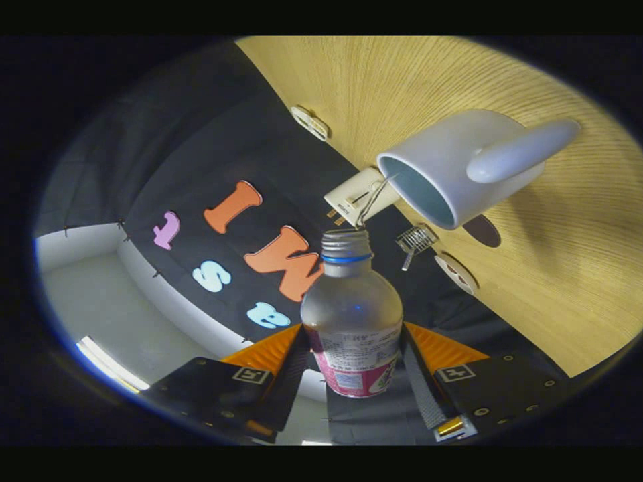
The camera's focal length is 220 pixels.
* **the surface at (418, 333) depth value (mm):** 111
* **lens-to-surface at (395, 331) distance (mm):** 111
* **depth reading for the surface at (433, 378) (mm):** 64
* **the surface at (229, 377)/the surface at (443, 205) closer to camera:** surface at (229, 377)
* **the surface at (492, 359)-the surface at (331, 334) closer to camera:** surface at (492, 359)
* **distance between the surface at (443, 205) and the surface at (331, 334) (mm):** 114
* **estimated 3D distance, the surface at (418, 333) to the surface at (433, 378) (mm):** 49
